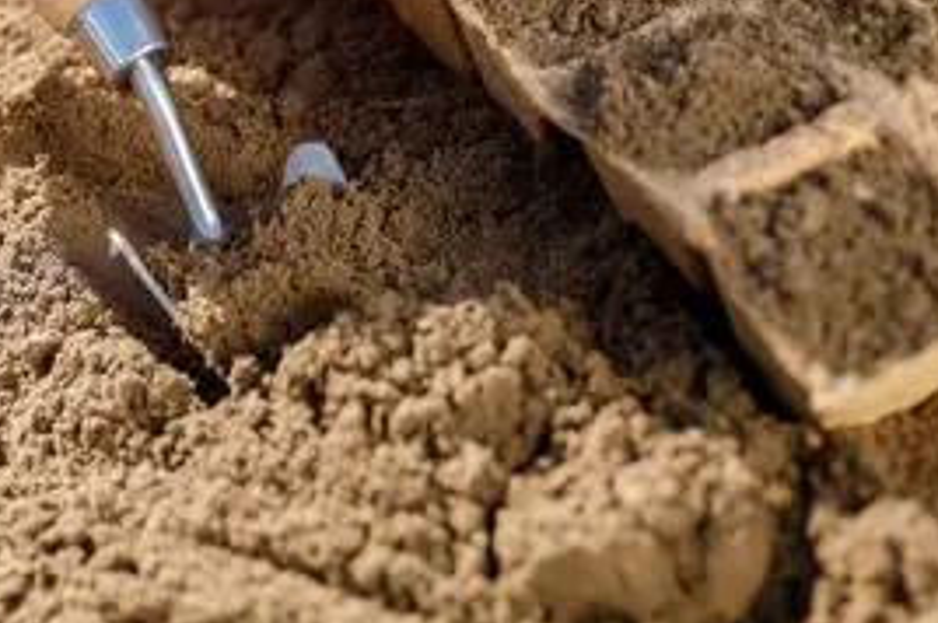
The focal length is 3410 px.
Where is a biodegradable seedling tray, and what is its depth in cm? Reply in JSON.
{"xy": [757, 92], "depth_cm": 68.1}
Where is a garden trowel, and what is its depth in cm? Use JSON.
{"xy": [120, 26], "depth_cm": 75.8}
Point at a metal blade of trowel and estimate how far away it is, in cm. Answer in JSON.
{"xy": [292, 176], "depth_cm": 74.9}
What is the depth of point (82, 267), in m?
0.75
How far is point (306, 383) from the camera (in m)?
0.69
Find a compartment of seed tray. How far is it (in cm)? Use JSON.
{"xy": [862, 281], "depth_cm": 64.9}
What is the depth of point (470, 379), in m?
0.67
